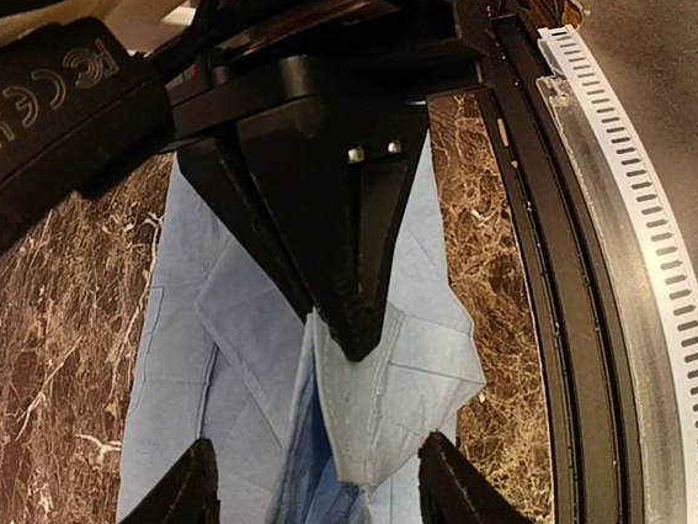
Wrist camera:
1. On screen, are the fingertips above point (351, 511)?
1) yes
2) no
1) yes
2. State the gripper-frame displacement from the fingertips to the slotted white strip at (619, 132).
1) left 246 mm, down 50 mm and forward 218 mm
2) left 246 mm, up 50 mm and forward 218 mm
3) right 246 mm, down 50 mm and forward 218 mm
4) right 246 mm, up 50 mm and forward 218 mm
4) right 246 mm, up 50 mm and forward 218 mm
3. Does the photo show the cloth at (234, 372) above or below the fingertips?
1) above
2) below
1) above
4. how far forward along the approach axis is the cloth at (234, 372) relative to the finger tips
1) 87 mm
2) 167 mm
2) 167 mm
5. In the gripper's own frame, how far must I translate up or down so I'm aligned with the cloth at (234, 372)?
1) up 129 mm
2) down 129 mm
2) down 129 mm
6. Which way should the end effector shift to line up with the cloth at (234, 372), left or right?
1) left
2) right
1) left
